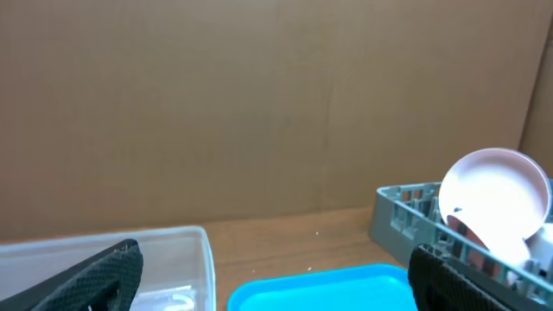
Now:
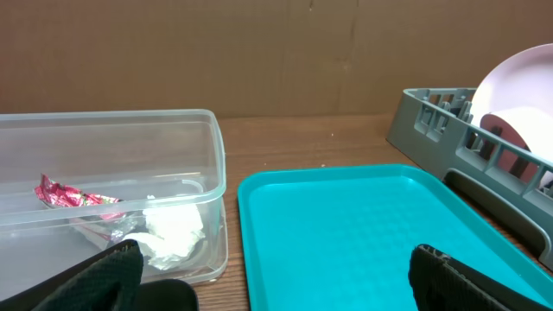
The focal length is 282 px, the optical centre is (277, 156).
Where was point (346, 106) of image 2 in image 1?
[329, 202]
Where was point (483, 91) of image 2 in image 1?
[446, 187]
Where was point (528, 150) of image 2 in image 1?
[489, 250]
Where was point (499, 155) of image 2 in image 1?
[467, 254]
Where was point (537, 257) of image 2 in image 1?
out of view
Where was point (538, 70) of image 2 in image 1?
[486, 170]
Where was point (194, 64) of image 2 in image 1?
[187, 174]
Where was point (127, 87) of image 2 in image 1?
[123, 198]
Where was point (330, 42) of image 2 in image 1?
[308, 149]
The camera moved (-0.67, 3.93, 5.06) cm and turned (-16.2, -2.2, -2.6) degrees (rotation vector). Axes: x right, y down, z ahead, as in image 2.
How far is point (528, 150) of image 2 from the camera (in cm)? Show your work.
In image 1: (489, 250)
Lens distortion: small
Without the rotation = (489, 250) rotated by (16.2, 2.2, 2.6) degrees = (491, 178)
Shift in x = 491 - 528 = -37 px
Pixels from centre = 491 - 277 = 214 px
Depth = (focal length * move right - pixels from centre * move ahead) / shift = (282 * (-0.67) - 214 * 5.06) / (-37) = (-188.94 - 1082.84) / (-37) = -1271.78 / (-37) = 34.4 cm
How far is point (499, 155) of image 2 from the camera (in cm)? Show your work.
In image 1: (467, 254)
Lens distortion: small
Without the rotation = (467, 254) rotated by (16.2, 2.2, 2.6) degrees = (468, 180)
Shift in x = 468 - 499 = -31 px
Pixels from centre = 468 - 277 = 191 px
Depth = (focal length * move right - pixels from centre * move ahead) / shift = (282 * (-0.67) - 191 * 5.06) / (-31) = (-188.94 - 966.46) / (-31) = -1155.4 / (-31) = 37.3 cm
